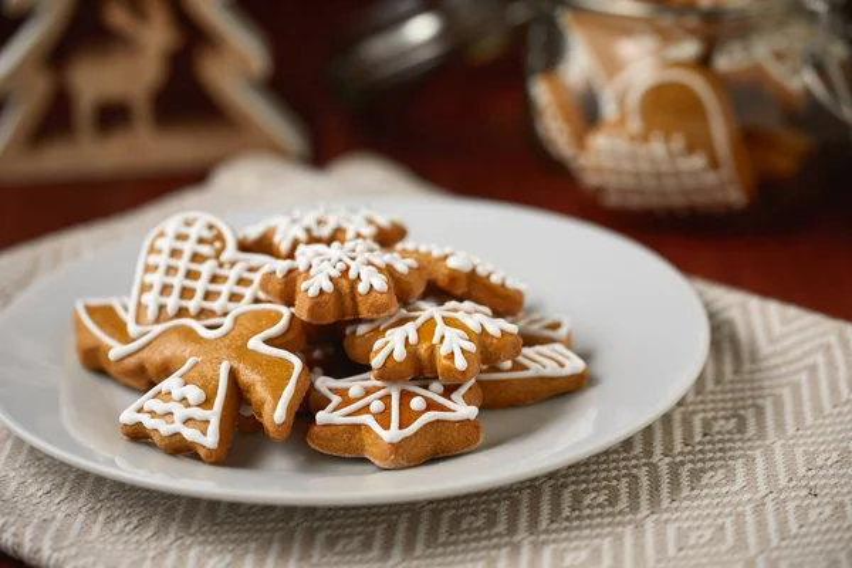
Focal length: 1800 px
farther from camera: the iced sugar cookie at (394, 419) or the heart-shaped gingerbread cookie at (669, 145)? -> The heart-shaped gingerbread cookie sits farther back.
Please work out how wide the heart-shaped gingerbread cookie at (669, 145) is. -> About 71 mm across.
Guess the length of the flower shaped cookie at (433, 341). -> Around 58 mm long.
